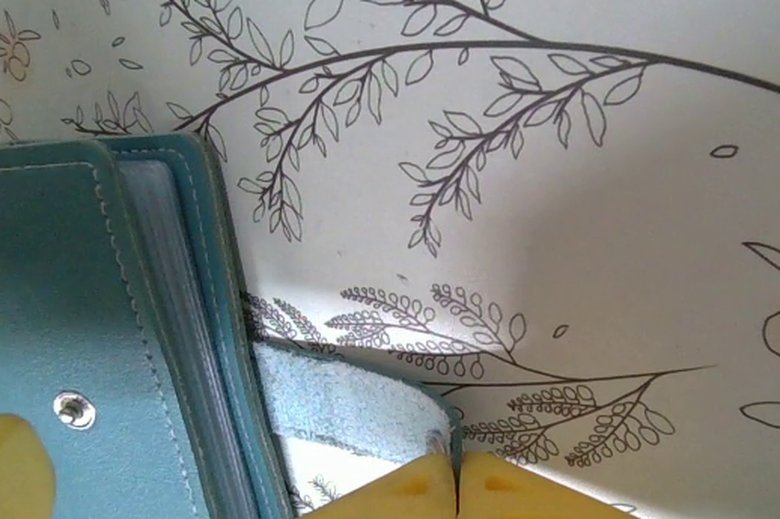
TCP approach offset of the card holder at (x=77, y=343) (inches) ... 0.9
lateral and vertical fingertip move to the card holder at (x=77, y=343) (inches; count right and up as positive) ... -2.8, 0.5
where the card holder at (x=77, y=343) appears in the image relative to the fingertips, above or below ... above
